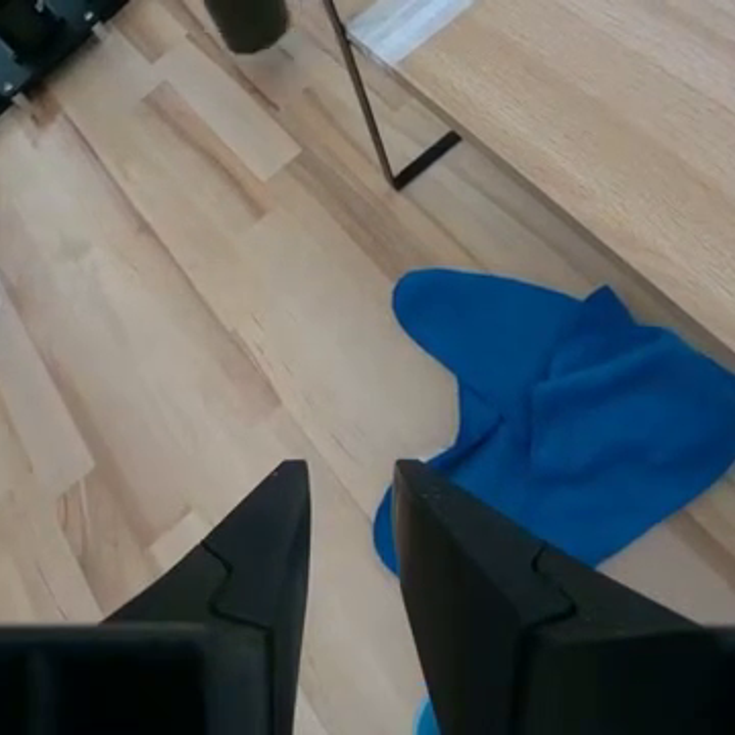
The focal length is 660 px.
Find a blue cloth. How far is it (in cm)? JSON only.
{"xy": [609, 419], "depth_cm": 36.0}
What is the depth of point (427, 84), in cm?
32.1
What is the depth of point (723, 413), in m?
0.339
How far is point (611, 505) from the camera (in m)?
0.356
